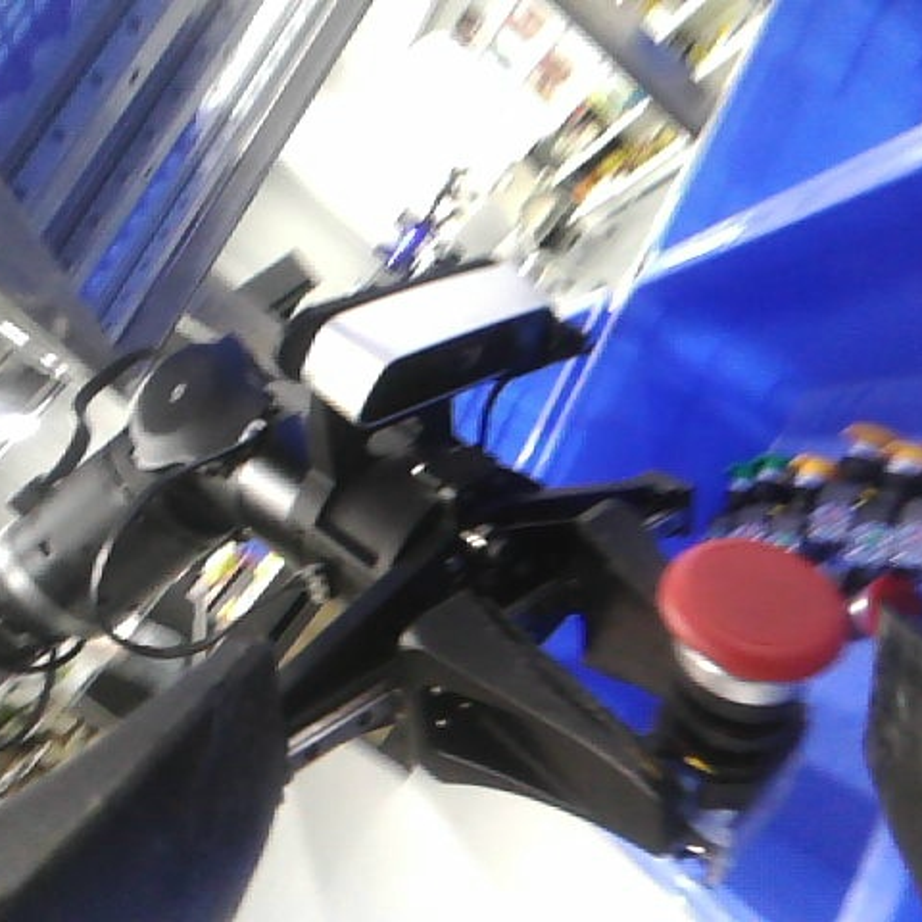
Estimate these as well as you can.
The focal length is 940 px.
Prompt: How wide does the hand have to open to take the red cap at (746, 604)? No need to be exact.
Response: 38 mm wide.

